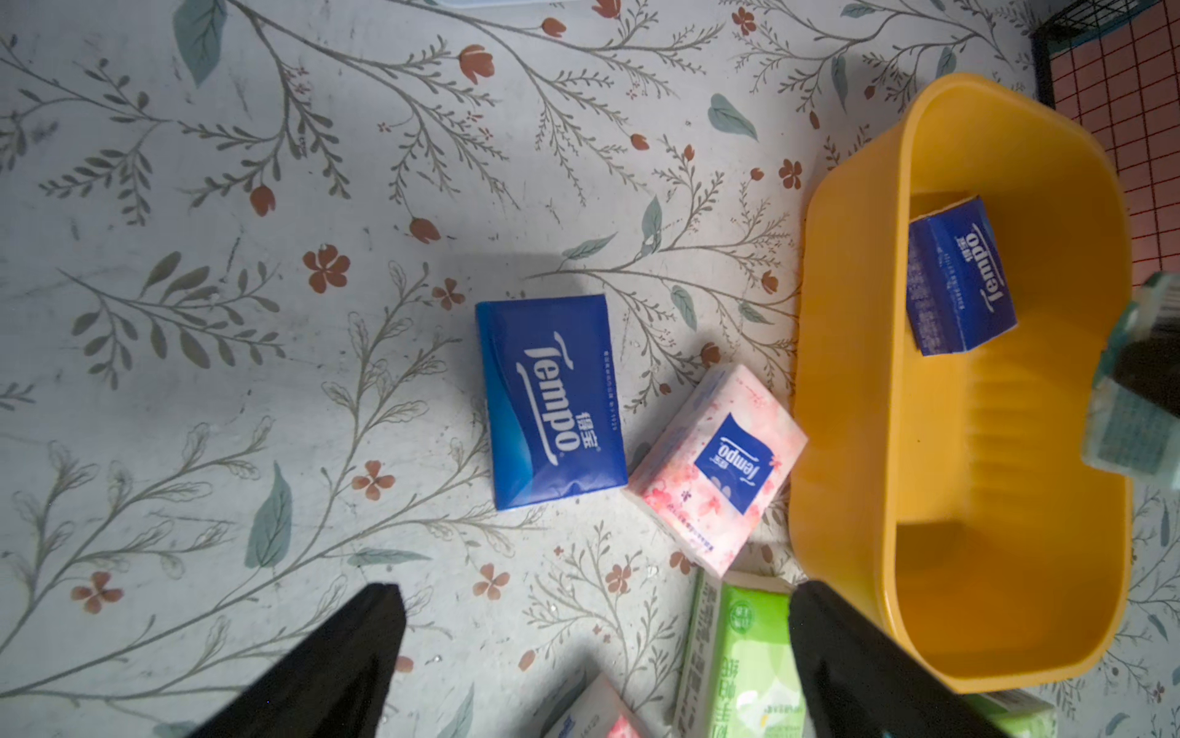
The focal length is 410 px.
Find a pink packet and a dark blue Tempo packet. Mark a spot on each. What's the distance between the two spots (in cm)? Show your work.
Pink packet: pixel (715, 470), depth ~ 17.6 cm
Dark blue Tempo packet: pixel (559, 457), depth ~ 15.7 cm
Gap across the image ~ 6.5 cm
Depth gap = 17.6 - 15.7 = 1.9 cm
Straight-line distance = sqrt(gap across the image**2 + depth gap**2) = sqrt(6.5**2 + 1.9**2) = 6.8 cm
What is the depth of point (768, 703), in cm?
17.7
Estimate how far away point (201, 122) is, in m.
0.150
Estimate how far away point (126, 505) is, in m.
0.140
